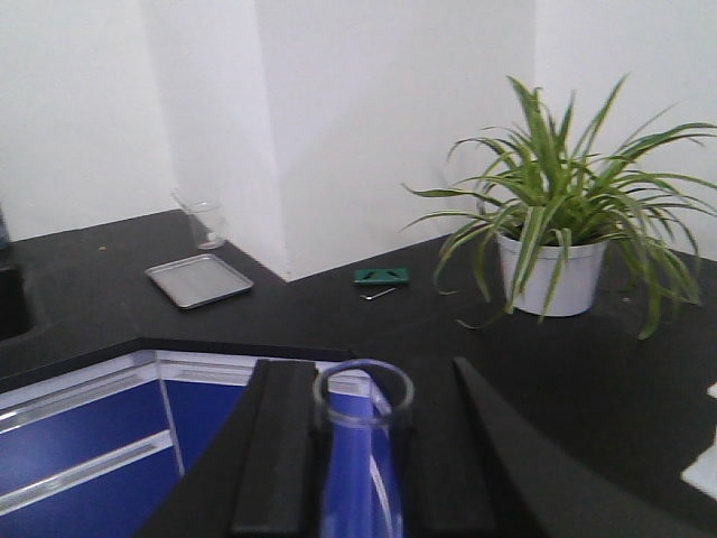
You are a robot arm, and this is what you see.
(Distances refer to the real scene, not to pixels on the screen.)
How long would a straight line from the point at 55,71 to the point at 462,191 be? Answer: 42.3 inches
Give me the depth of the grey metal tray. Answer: 43.0 inches
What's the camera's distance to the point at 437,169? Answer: 48.0 inches
